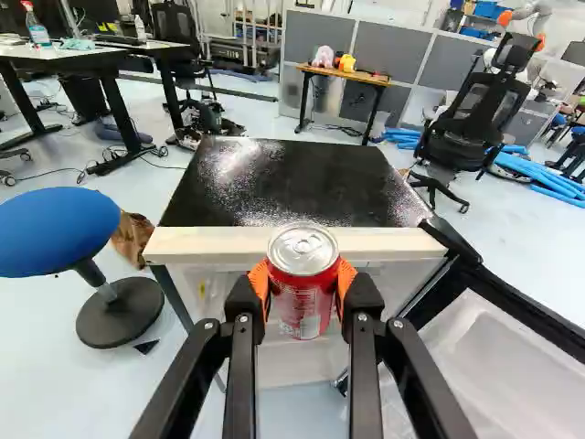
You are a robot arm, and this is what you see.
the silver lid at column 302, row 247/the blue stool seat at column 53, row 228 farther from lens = The blue stool seat
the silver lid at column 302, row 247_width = 5cm
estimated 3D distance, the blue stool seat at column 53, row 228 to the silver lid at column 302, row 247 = 72cm
